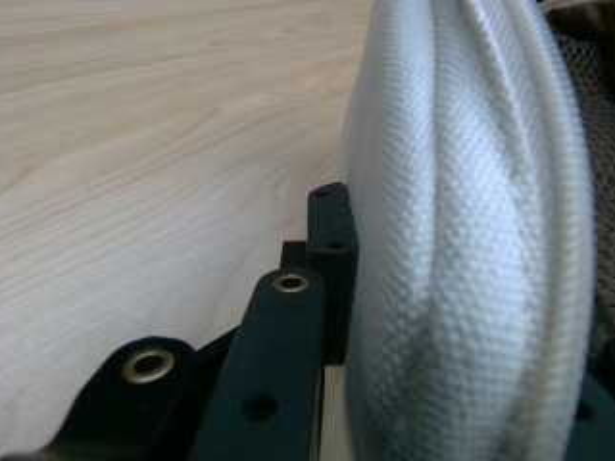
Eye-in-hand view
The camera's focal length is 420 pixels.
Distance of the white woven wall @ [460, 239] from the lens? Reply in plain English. Depth: 6.4 centimetres.
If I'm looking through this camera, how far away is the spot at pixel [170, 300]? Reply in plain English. The depth is 19.1 centimetres.
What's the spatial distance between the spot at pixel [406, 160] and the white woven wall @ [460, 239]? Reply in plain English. approx 1.8 centimetres
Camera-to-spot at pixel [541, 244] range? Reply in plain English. Roughly 6.1 centimetres from the viewpoint.
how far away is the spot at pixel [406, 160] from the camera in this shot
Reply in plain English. That's 7.4 centimetres.
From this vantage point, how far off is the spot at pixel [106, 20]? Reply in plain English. 29.4 centimetres from the camera.
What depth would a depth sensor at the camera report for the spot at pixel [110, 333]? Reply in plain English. Approximately 17.5 centimetres.
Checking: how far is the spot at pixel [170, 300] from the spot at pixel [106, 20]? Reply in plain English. About 21.9 centimetres apart.
